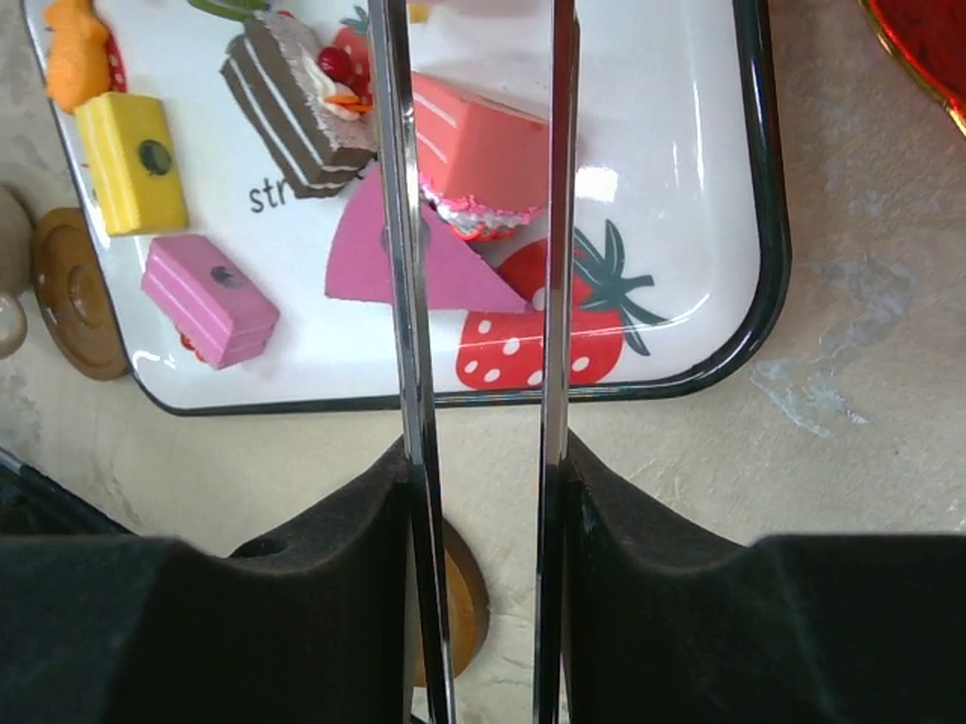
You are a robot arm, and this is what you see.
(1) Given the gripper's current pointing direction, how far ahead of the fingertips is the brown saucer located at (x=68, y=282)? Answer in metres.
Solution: 0.200
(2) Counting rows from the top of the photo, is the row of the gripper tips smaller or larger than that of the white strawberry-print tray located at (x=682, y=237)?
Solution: larger
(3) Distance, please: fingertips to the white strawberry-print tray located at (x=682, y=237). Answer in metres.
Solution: 0.100
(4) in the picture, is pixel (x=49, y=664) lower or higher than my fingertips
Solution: lower
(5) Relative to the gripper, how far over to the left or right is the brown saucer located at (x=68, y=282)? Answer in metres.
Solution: 0.273 left
